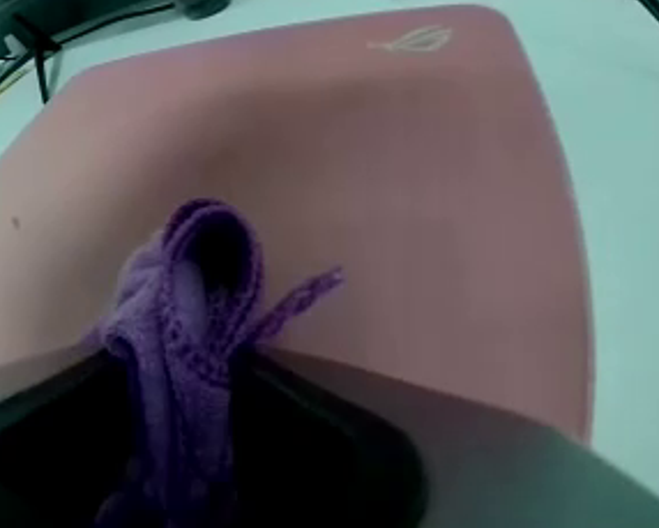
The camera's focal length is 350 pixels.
Measure the point at [116, 1] to the point at [339, 40], straight line. I need it in inches. Number only.
=> 16
ok so the point at [74, 342] and the point at [116, 1], which one is further away from the camera in this shot
=> point at [116, 1]
What's the z-distance of the point at [146, 123] from the camera in inches? Number only.
=> 8
distance camera the point at [508, 132]
I need it in inches. Number only.
=> 7
Is it the point at [339, 40] or the point at [406, 291] that's closer to the camera?
=> point at [406, 291]
Range to the point at [425, 40] in inches? Number only.
=> 8
Between the point at [74, 342] and the point at [508, 132], how far is it in inches? Number only.
=> 9
